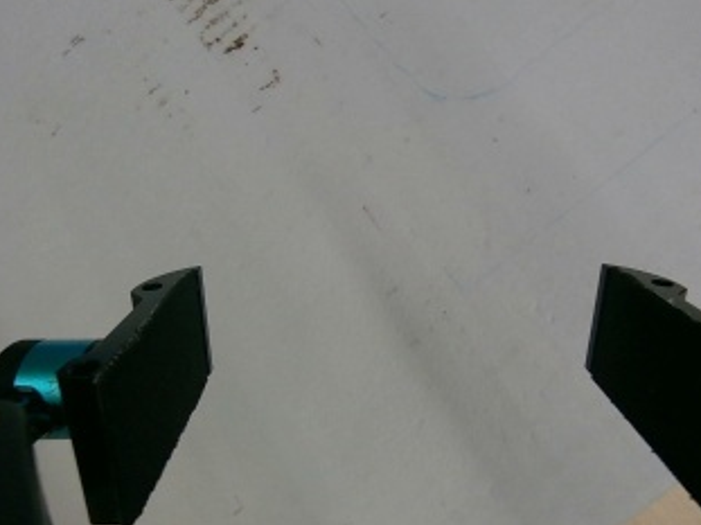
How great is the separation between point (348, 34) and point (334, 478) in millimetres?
234

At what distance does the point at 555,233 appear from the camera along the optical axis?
9.46 inches

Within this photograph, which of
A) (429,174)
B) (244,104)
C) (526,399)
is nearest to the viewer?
(526,399)

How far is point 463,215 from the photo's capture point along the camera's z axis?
0.247 meters

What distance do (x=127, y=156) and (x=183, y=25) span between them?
0.085 meters

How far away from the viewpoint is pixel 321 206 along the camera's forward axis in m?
0.257

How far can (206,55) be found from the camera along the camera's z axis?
0.282 metres

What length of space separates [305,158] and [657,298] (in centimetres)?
20.5

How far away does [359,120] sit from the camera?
0.863 feet

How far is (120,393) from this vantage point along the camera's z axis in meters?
0.068

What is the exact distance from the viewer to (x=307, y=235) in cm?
25.5

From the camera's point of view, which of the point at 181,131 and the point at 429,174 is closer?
the point at 429,174

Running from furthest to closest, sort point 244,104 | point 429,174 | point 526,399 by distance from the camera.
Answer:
1. point 244,104
2. point 429,174
3. point 526,399

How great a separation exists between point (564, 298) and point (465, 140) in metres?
0.093

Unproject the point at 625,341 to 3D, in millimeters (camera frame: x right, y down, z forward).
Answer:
(52, 15, 92)

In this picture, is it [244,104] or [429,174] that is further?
[244,104]

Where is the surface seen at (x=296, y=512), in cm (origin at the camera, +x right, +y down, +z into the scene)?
(-2.6, 11.9, 23.1)

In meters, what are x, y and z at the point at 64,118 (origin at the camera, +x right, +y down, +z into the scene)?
(-0.169, -0.085, 0.287)

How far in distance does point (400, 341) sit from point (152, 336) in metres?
0.173

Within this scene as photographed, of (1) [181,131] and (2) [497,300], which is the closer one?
(2) [497,300]

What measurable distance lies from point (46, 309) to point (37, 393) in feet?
0.750

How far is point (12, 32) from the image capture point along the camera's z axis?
303 mm

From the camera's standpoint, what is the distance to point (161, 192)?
27.0cm
